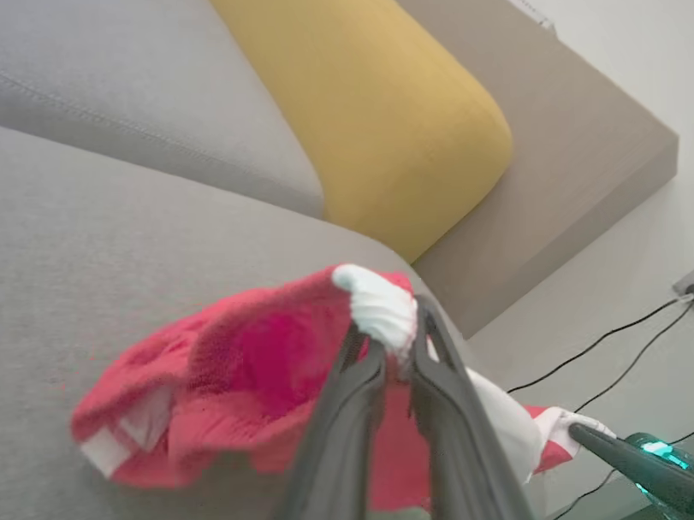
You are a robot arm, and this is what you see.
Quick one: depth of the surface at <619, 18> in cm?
It's roughly 111.2 cm from the lens.
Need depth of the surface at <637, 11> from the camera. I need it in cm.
Close to 108.7 cm.
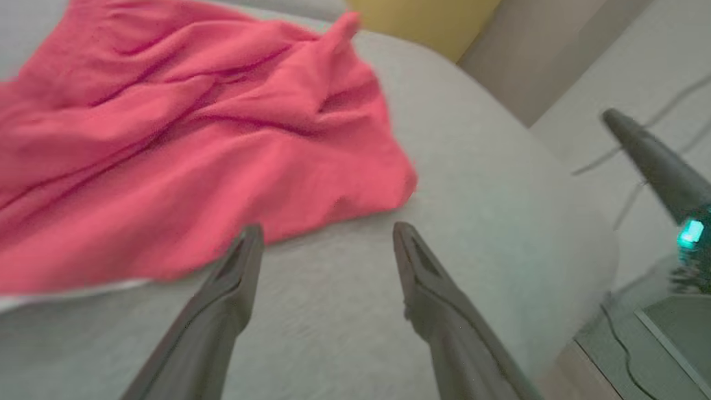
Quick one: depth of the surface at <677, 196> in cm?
It's roughly 24.1 cm from the lens.
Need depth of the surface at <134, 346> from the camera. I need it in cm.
Close to 13.0 cm.
